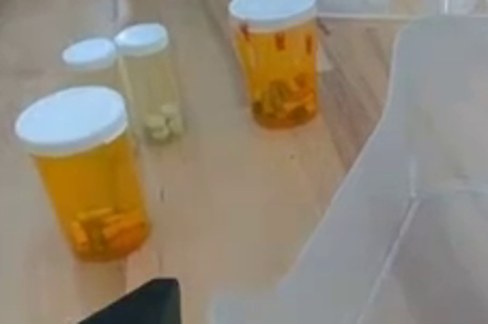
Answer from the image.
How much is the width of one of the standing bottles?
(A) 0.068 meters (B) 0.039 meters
(B)
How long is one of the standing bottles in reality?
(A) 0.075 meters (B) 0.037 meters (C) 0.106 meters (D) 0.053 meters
(A)
